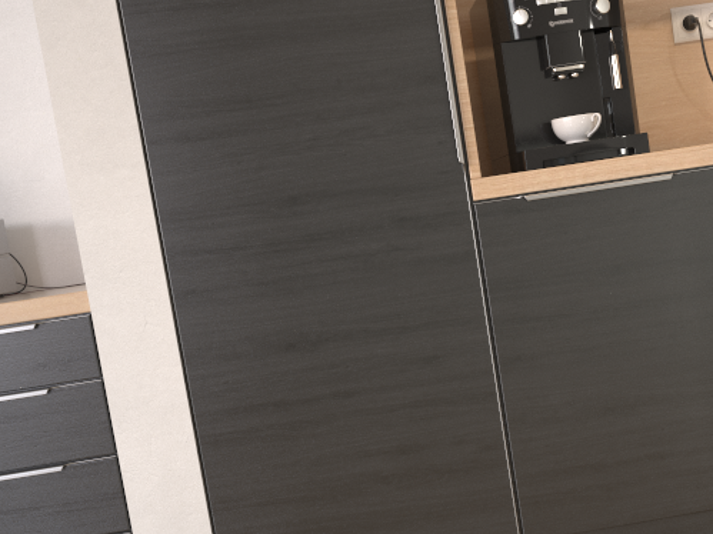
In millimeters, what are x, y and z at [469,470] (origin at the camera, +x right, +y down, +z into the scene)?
(224, 406, 2498)

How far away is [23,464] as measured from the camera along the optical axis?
2.50 metres

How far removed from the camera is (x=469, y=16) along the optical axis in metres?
3.05

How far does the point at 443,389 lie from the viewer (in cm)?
249

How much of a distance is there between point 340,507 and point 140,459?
40 cm

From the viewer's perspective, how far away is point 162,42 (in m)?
2.46

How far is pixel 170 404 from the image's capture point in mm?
2489

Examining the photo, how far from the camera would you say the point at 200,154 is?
247cm

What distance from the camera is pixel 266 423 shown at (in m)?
2.50

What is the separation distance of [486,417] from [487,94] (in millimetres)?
766

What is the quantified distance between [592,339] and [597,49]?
1.98 feet

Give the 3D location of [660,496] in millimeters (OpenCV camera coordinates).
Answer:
(615, 463, 2499)

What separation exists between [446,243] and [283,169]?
0.34 meters

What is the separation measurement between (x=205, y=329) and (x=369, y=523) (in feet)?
1.64

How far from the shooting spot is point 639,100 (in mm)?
3056

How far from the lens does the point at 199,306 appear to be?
248cm

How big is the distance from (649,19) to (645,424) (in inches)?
42.3

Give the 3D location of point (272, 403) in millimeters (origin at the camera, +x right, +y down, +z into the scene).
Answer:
(-164, 268, 2492)
